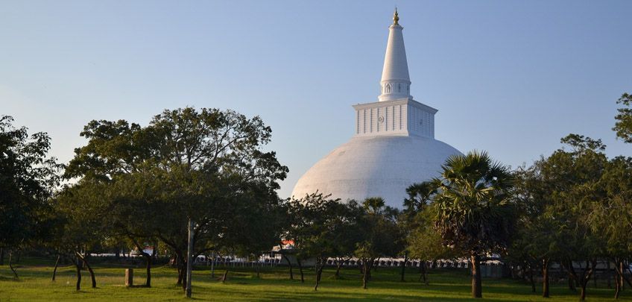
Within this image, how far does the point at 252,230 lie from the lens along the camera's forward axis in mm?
36875

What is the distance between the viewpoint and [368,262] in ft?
176

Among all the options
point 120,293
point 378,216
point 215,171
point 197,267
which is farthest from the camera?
point 197,267

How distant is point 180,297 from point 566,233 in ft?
62.5

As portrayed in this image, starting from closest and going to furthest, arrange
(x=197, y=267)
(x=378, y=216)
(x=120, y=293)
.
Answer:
1. (x=120, y=293)
2. (x=378, y=216)
3. (x=197, y=267)

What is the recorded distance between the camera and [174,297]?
33.2 metres

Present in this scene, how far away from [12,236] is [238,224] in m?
13.2

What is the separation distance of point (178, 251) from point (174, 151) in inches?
789

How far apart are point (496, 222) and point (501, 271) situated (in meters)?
34.9

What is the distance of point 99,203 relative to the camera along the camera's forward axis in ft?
119

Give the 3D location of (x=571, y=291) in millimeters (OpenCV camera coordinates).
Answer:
(16773, 9207, 47781)

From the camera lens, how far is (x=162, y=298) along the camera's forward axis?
3203 centimetres

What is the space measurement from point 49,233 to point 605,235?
23142 millimetres

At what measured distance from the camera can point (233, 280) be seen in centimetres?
5334

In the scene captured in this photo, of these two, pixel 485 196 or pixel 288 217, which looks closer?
pixel 485 196

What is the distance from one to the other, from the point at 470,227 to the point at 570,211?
5.59 m

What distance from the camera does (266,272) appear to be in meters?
69.2

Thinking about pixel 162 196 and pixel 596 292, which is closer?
pixel 162 196

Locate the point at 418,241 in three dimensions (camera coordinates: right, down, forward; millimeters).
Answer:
(5906, 5240, 41906)

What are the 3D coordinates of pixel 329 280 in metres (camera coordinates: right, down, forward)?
(1.03, 10.22, 57.66)

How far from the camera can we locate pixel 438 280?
60594 millimetres

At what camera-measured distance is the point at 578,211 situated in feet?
117

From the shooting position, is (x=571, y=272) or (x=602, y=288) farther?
(x=602, y=288)
